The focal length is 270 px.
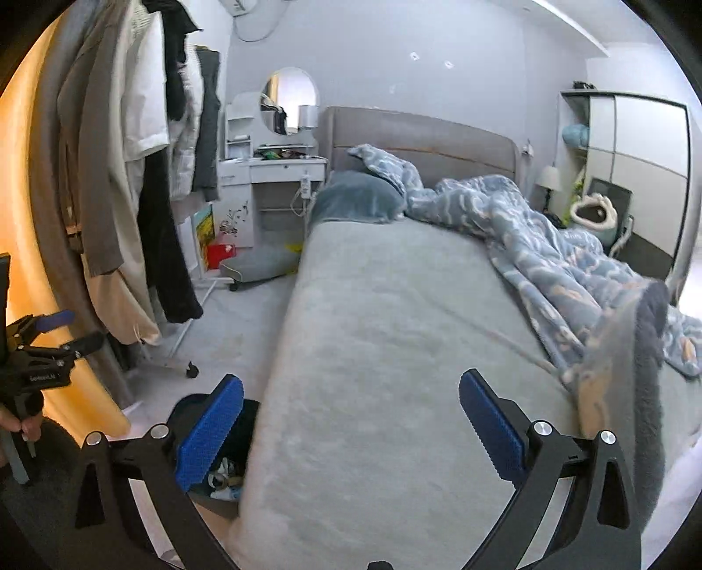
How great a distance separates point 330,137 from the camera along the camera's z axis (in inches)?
62.02

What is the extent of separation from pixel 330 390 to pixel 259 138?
191.5 cm

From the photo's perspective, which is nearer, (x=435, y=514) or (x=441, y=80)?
(x=435, y=514)

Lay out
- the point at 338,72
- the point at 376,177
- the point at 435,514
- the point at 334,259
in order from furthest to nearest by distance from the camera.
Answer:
the point at 338,72
the point at 376,177
the point at 334,259
the point at 435,514

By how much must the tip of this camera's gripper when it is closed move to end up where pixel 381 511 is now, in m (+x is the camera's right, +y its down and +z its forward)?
(0.028, 0.163, 0.059)

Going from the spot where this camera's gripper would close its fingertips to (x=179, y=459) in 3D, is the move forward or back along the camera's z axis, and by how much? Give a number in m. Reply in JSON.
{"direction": "back", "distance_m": 0.074}

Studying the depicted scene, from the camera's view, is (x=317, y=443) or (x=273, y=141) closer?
(x=317, y=443)

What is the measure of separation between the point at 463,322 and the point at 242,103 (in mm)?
2017

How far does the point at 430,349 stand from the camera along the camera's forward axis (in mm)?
404

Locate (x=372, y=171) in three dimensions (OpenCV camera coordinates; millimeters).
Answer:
(116, -664, 1331)

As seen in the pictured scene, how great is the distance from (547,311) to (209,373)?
1.045 m

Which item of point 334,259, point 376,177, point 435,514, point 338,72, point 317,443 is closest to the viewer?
point 435,514

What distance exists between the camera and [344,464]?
9.30 inches

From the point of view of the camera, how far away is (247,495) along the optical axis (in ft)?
0.665

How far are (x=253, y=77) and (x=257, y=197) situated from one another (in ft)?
3.198

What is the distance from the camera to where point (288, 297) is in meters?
1.367

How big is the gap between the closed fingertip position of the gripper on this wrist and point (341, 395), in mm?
213

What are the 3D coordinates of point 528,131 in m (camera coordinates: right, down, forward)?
(1.588, -1.462, 1.678)

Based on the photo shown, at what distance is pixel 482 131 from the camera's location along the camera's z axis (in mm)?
1647

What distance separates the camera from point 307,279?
0.621m

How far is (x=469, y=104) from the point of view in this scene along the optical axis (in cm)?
159.6

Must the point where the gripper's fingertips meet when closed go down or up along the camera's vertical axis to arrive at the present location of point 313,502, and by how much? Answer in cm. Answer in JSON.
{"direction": "down", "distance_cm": 15.8}

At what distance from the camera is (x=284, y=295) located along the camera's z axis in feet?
4.545

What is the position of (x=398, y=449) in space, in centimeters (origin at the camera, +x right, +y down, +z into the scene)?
(5.2, 16.5, 25.3)

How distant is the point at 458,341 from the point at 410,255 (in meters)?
0.382

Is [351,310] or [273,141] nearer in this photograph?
[351,310]

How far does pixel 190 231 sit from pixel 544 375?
5.216 ft
